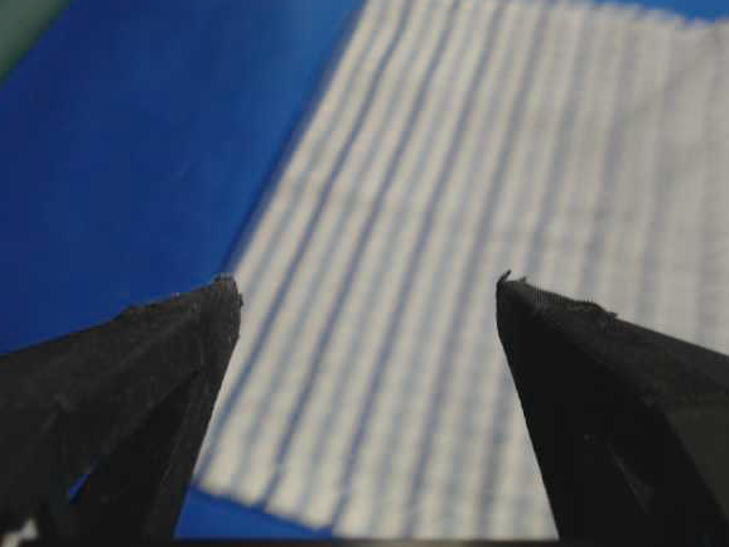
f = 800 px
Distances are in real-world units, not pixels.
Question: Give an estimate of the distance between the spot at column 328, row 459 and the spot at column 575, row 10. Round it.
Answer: Approx. 33 centimeters.

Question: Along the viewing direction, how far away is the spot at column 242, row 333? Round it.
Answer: Approx. 35 centimeters.

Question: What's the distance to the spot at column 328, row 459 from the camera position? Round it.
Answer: Approx. 32 centimeters.

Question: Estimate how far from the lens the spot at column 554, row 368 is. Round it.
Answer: Approx. 13 centimeters.

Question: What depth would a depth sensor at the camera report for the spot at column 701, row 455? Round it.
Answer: Approx. 9 centimeters.

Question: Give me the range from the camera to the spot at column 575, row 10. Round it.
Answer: Approx. 50 centimeters.

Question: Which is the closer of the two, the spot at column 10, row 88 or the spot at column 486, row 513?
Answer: The spot at column 486, row 513.

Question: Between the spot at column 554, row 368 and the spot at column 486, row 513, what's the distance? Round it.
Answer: Approx. 19 centimeters.

